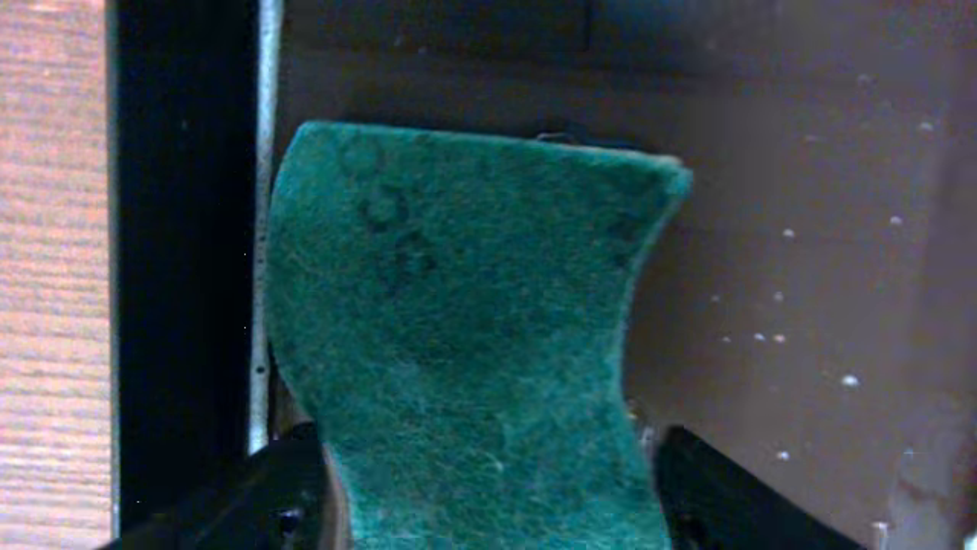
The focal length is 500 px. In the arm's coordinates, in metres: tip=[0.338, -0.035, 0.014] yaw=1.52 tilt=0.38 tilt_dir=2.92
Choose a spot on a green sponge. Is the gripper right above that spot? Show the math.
Green sponge: at (457, 336)
Spot straight below the gripper: (487, 451)
Gap right in the image: about -0.006 m
Gap up in the image: about 0.025 m
Image right, in the arm's axes = (cos(yaw), sin(yaw)) = (cos(1.52), sin(1.52)) = (0.051, 0.999)
Image up, in the arm's axes = (-sin(yaw), cos(yaw)) = (-0.999, 0.051)
Move = gap right * image right + gap up * image up = -0.006 * (0.051, 0.999) + 0.025 * (-0.999, 0.051) = (-0.025, -0.005) m
Goal = tip + move = (0.338, -0.035) + (-0.025, -0.005) = (0.313, -0.040) m
Length of the move = sqrt((-0.025)^2 + (-0.005)^2) = 0.025 m
Lined up (within 0.02 m)? 0.025 >= 0.02, so no
